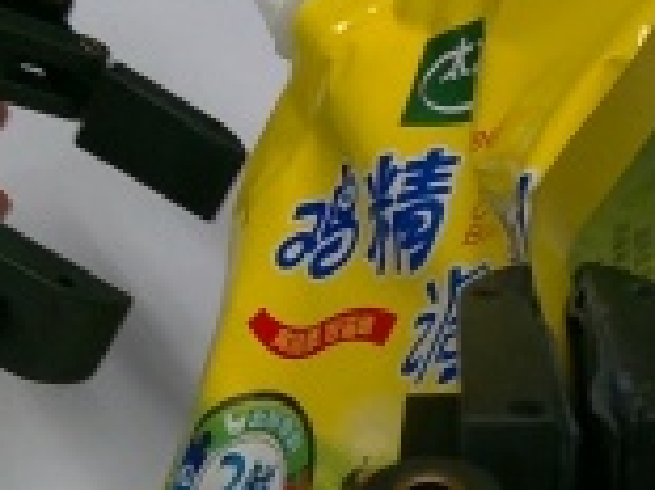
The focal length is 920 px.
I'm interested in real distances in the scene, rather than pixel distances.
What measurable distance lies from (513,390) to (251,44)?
0.33 meters

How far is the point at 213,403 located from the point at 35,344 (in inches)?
1.36

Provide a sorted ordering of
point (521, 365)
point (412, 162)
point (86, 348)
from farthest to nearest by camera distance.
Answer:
1. point (86, 348)
2. point (412, 162)
3. point (521, 365)

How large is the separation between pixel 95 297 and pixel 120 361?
11.6 cm

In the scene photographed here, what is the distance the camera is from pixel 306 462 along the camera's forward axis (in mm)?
138

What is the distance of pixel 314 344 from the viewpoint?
0.507 ft

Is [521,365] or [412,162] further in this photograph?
[412,162]

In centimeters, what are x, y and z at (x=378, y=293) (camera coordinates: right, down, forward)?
(0.8, 0.8, 14.6)

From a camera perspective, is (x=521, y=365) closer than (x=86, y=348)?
Yes

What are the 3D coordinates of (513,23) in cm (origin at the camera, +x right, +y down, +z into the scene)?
(2.7, -3.2, 12.9)

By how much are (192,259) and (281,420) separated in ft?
0.54

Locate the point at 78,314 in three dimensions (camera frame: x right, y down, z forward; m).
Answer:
(-0.043, 0.013, 0.172)

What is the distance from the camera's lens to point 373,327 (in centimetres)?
14.2

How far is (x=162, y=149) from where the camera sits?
0.24 m

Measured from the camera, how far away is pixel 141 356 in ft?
0.93

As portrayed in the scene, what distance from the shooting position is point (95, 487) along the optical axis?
10.02 inches

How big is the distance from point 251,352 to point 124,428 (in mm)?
114

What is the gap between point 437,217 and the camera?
13.8 centimetres

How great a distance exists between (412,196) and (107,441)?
151mm

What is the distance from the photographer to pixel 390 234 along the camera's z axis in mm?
149

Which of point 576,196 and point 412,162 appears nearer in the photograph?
point 576,196

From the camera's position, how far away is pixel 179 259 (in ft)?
1.01

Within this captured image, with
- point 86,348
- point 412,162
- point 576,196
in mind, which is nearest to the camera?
point 576,196
